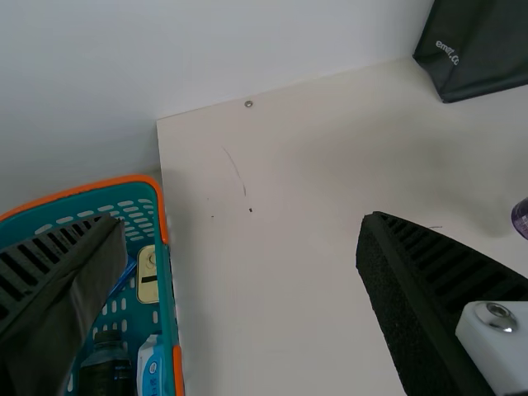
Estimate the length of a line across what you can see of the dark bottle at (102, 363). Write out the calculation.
True size ≈ 7.0 cm
Endpoints: (82, 363), (130, 363)
Size in pixels = 130 - 82 = 48 px
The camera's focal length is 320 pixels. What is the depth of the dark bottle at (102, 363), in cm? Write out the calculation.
Distance from the camera = focal length · true size / size in pixels = 320 · 7.0 / 48 = 46.7 cm
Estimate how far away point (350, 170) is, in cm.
49.6
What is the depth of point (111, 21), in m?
0.416
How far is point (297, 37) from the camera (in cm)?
50.8
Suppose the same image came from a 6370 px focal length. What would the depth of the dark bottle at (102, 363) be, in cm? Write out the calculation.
Distance from the camera = focal length · true size / size in pixels = 6370 · 7.0 / 48 = 929.0 cm
